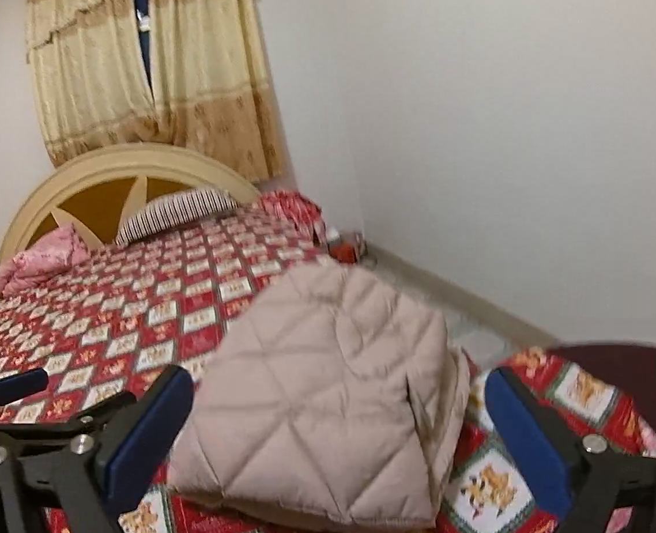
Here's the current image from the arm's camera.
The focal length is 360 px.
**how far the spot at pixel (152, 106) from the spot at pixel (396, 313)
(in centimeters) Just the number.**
185.3

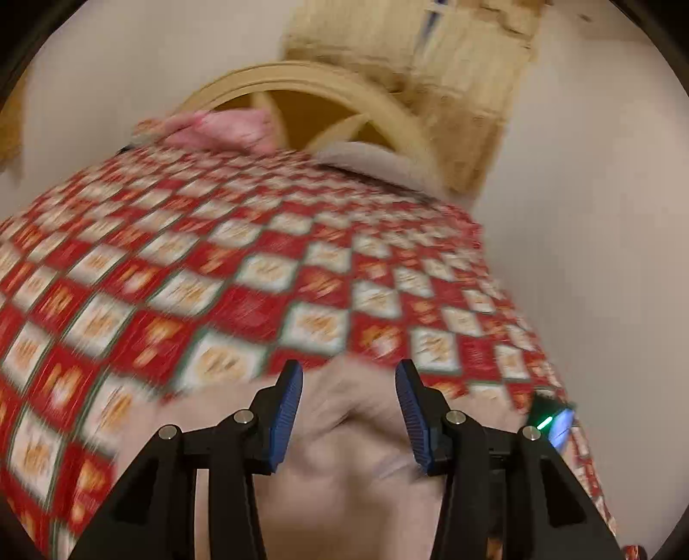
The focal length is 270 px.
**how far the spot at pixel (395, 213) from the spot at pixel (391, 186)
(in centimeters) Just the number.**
34.0

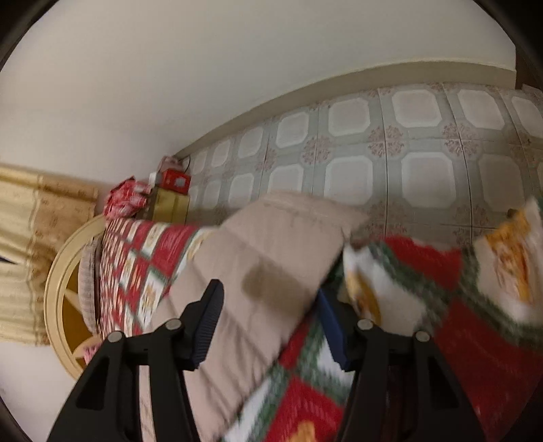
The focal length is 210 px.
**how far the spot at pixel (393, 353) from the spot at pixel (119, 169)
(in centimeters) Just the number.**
176.9

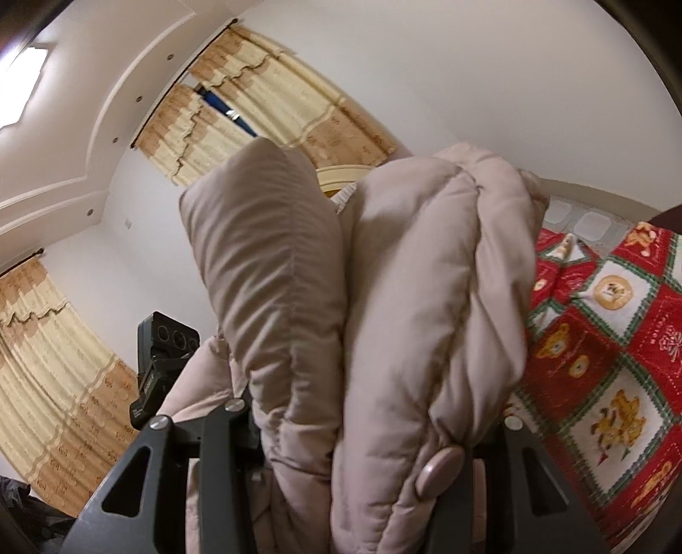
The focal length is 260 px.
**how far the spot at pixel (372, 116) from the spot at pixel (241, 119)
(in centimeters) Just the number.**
99.4

